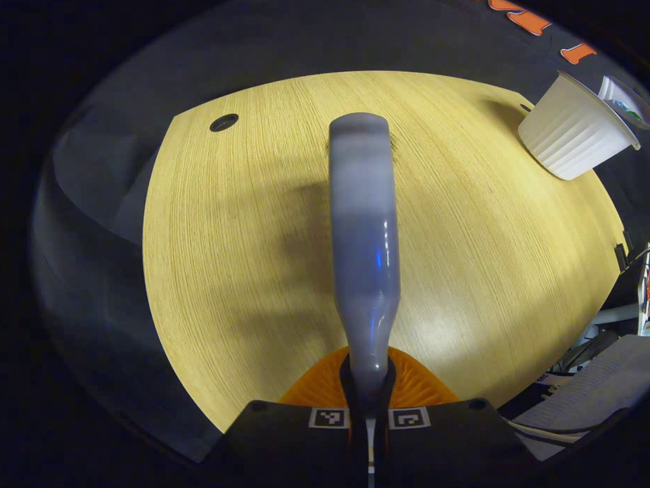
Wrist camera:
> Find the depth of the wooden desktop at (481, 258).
It's roughly 8.0 in from the lens.
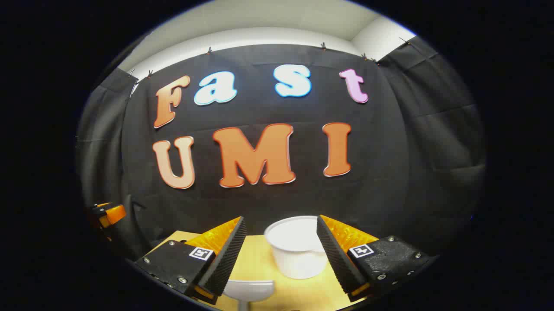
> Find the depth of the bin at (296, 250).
It's roughly 9.4 in from the lens.
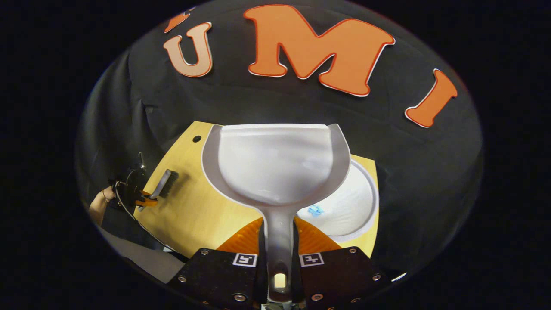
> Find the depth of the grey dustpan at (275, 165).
It's roughly 6.8 in from the lens.
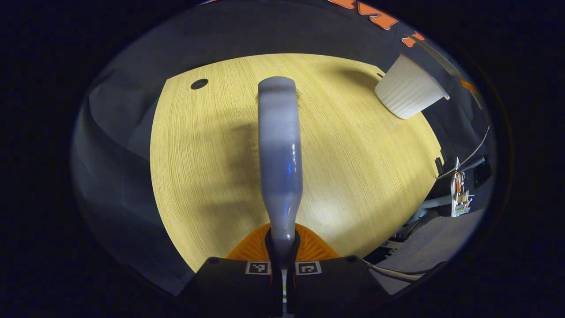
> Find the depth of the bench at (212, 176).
It's roughly 7.8 in from the lens.
